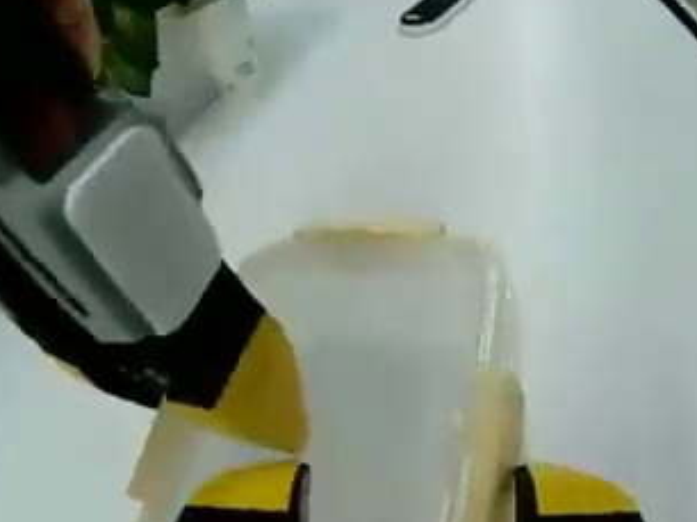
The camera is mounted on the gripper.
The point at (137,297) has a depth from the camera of 7cm.
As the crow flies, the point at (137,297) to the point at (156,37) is 43cm.
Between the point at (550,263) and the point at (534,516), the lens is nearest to the point at (534,516).
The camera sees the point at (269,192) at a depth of 35cm.
